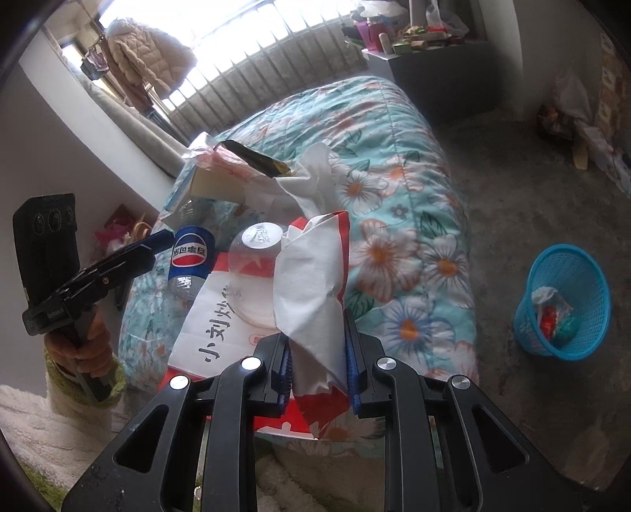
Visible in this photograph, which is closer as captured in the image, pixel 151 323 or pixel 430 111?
pixel 151 323

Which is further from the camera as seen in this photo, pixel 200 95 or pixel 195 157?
pixel 200 95

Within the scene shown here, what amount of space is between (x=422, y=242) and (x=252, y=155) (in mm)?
195

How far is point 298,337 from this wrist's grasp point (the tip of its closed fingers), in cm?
4.6

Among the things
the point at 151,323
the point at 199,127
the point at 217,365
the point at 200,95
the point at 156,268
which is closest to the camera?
the point at 217,365

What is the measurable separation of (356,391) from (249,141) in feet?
1.554

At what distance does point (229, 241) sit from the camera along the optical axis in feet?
1.029

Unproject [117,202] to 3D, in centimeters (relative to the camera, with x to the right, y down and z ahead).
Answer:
(-120.2, -33.4, 101.7)

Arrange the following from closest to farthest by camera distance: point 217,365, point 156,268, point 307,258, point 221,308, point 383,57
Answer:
point 307,258 → point 217,365 → point 221,308 → point 156,268 → point 383,57

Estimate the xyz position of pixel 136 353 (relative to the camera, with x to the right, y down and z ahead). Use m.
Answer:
(-0.322, 0.163, 0.305)

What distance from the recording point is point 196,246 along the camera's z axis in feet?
0.886

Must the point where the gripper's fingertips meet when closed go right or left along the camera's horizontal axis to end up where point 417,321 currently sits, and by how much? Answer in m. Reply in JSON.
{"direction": "right", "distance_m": 0.073}

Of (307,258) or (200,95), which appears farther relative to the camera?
(200,95)

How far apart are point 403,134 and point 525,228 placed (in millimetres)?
644

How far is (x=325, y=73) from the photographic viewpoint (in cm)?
175.5

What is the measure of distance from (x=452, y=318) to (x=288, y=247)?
0.465 ft

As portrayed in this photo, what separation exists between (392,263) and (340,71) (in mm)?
2321

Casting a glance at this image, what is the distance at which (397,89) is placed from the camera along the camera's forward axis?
37.6 cm

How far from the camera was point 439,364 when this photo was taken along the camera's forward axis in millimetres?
156

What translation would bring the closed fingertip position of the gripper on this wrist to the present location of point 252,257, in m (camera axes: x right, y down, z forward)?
(-0.053, -0.037, 0.045)

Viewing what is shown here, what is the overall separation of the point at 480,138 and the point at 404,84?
41.1cm

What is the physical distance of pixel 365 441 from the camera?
15.6cm

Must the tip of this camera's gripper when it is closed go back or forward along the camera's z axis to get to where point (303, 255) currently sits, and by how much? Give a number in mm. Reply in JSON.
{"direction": "back", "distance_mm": 20}

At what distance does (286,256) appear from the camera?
4.37 inches

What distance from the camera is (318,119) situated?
356 mm

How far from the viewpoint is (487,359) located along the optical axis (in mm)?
492

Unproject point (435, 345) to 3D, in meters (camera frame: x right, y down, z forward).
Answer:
(0.087, 0.067, 0.164)
